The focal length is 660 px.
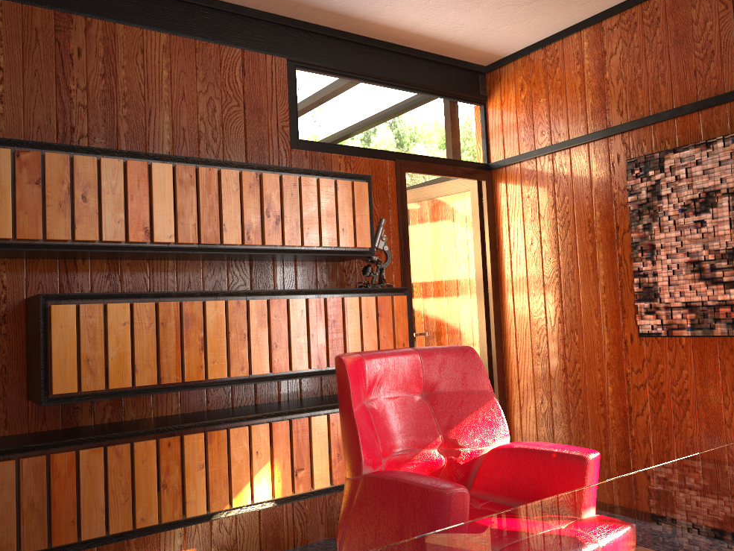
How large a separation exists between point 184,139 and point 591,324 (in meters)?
2.25

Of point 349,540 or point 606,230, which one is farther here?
point 606,230

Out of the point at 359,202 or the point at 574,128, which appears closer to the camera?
the point at 359,202

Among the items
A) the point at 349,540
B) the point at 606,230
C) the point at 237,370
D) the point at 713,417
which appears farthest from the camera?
the point at 606,230

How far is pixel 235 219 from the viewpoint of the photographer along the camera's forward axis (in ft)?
8.94

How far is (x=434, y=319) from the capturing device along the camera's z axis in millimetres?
4331

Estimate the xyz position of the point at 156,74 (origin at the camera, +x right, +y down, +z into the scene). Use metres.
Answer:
(-0.93, -0.88, 2.91)

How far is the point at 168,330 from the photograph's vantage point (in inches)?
99.6

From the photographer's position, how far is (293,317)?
2.85 meters

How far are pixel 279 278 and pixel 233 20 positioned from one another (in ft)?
4.09

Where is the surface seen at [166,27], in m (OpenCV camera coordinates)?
(-0.90, -1.11, 2.95)

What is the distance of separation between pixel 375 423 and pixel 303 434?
0.82 m

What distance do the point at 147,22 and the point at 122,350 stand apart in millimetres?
1464

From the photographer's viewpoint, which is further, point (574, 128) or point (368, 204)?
point (574, 128)

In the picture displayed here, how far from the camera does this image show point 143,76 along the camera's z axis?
2.87 metres

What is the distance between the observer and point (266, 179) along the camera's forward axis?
282 cm

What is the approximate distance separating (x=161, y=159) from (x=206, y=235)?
1.12ft

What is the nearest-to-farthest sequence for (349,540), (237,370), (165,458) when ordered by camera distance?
(349,540) < (165,458) < (237,370)

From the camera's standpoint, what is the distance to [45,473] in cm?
225

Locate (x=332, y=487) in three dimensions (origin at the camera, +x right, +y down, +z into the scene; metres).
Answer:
(-0.15, 0.94, 2.93)

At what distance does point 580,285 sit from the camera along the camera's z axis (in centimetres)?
354

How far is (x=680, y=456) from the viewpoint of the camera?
3093mm

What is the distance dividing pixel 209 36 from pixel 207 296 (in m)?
1.26
